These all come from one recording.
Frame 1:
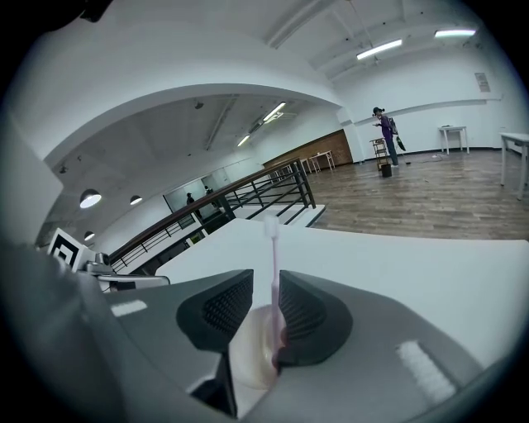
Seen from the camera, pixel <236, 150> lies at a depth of 6.39 metres.
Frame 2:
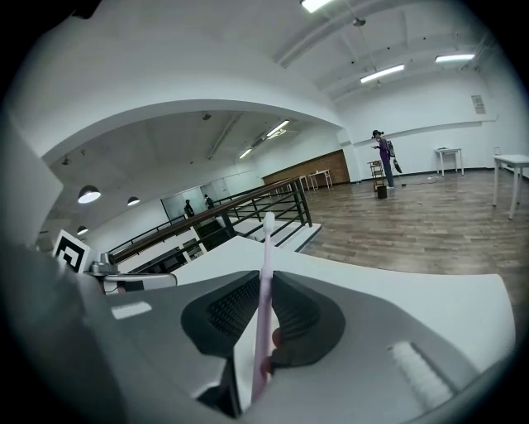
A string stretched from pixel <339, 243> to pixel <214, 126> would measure 4.95 metres.
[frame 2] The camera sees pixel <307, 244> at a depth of 1.81 metres.
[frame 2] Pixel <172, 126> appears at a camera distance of 2.87 metres.
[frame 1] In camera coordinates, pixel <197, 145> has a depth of 5.26 metres.
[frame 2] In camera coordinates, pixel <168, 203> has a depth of 5.32 metres.
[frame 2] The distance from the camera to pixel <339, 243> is 1.55 metres.
